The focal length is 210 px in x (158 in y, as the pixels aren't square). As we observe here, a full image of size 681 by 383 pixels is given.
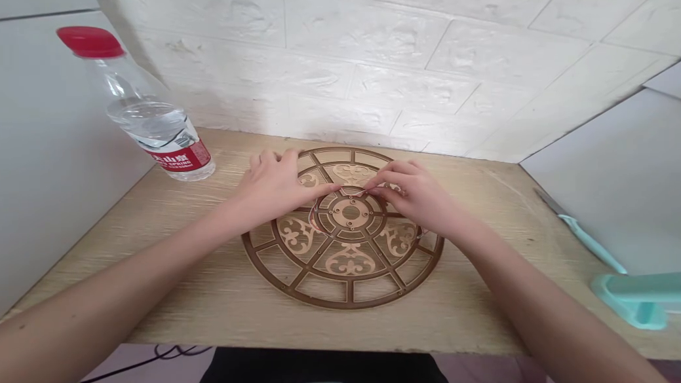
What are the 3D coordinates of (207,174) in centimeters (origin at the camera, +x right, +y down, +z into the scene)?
(-21.0, -3.6, 32.2)

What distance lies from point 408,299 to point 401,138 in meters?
0.36

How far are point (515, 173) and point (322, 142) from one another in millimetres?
432

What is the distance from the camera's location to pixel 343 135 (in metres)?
0.42

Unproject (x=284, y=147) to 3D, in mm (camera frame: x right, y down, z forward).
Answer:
(-109, -114, 391)

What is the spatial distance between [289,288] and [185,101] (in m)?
0.44

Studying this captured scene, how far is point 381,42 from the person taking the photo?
25.0cm

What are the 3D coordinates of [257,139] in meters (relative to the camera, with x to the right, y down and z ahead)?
(-0.171, -0.144, 0.412)

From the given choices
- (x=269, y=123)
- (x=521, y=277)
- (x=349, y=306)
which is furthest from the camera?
(x=269, y=123)

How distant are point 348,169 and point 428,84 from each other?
0.22 meters

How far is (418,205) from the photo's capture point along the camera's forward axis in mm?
225

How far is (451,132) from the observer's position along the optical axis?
0.40 metres

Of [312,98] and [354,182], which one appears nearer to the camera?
[354,182]

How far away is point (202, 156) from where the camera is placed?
0.28 metres

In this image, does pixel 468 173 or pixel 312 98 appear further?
pixel 468 173

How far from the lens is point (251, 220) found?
0.19 meters

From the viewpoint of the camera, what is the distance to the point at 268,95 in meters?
0.33

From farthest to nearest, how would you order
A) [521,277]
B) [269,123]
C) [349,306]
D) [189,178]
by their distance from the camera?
[269,123], [189,178], [349,306], [521,277]

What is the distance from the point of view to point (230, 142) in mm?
392

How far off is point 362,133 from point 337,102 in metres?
0.10

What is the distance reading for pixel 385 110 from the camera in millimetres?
357

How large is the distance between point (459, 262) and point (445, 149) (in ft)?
0.99

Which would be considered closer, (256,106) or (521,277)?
(521,277)
